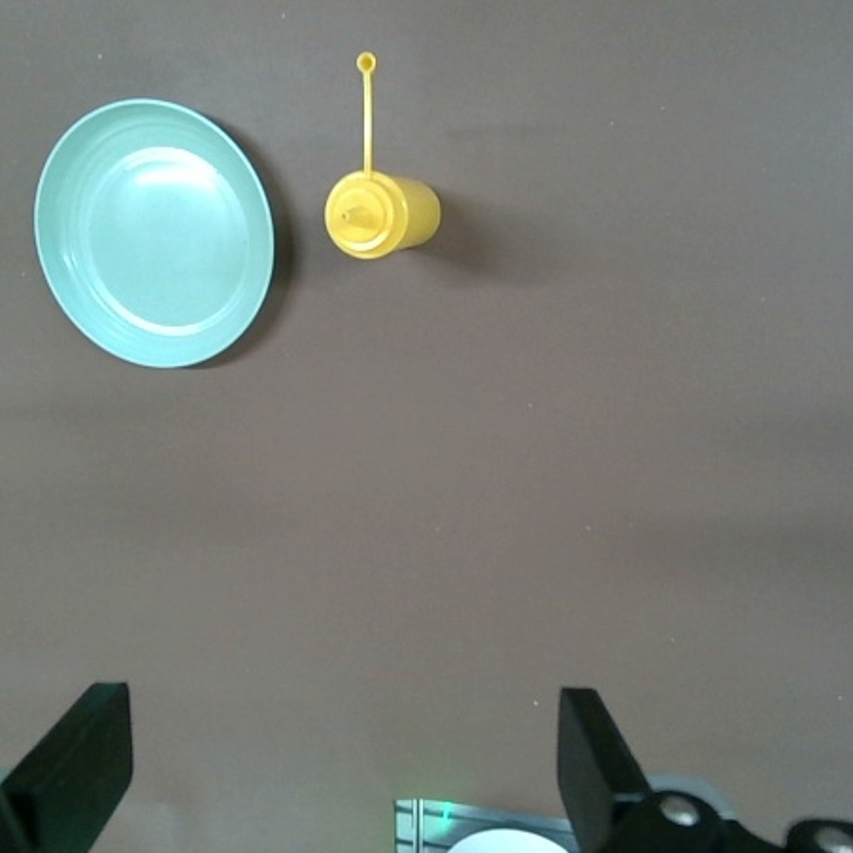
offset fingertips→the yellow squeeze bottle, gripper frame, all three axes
Right: 3 mm, then up: 152 mm, then forward: 254 mm
